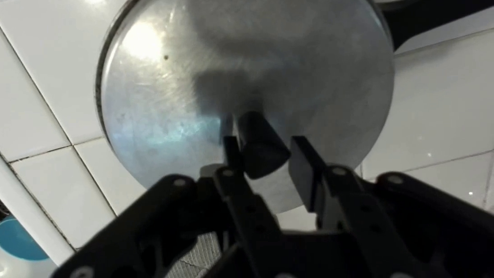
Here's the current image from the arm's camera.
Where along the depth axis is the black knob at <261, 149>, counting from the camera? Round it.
6 in
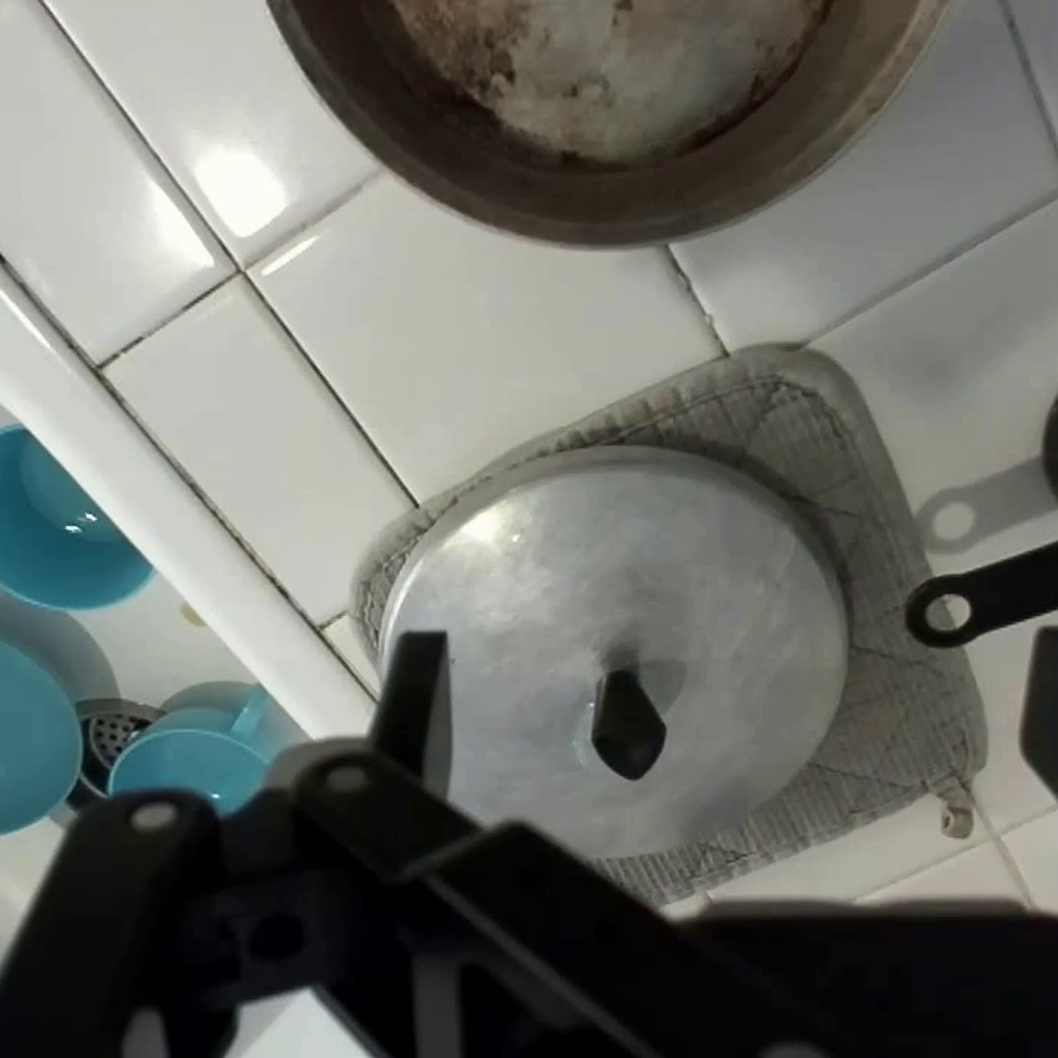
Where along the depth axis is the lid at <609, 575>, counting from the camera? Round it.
13 in
